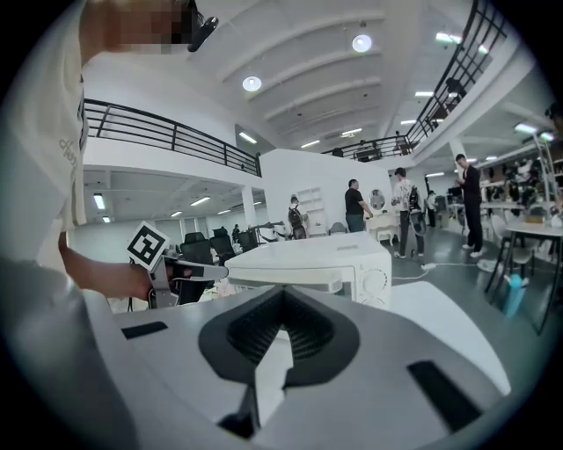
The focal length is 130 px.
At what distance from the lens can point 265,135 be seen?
5.729 m

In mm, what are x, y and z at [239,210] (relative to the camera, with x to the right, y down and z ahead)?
(-2243, -643, 6737)

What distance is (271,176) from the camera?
14.743ft

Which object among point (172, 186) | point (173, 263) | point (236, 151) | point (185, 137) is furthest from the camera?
point (236, 151)

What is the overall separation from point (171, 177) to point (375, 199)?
17.382ft

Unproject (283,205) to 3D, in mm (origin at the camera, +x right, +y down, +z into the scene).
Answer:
(34, -578, 4327)

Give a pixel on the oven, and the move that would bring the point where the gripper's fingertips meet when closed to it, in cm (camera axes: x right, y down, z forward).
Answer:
[326, 260], offset (9.5, 2.2, 14.5)

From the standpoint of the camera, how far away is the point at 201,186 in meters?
3.725

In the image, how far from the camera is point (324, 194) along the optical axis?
375.3 centimetres

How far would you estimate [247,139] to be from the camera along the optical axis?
584.2 cm

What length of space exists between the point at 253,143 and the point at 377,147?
5.830m

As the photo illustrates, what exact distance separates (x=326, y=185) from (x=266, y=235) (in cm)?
224.3

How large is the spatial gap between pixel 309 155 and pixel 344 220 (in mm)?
2266

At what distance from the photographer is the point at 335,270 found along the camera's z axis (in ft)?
0.793

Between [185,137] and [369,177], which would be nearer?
[185,137]

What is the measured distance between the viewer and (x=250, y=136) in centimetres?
561.8

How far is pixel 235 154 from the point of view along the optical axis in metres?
3.852

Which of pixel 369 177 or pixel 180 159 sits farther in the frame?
pixel 369 177
